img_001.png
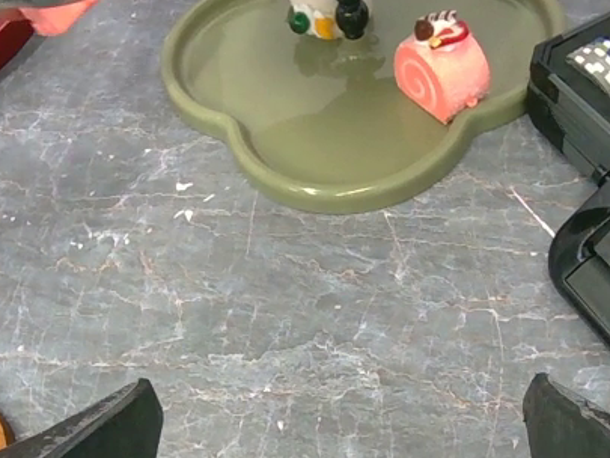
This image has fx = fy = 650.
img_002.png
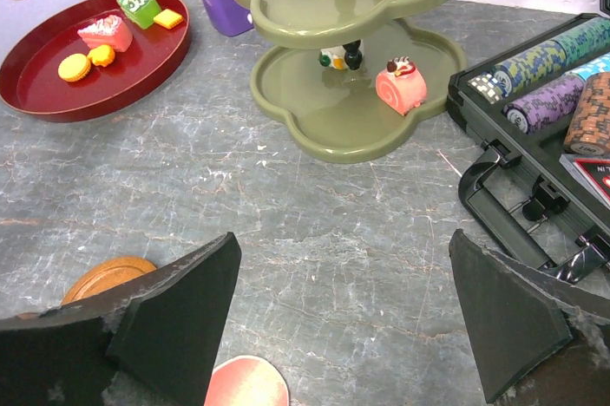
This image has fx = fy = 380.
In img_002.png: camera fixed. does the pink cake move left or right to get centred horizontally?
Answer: right
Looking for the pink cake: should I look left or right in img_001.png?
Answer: right
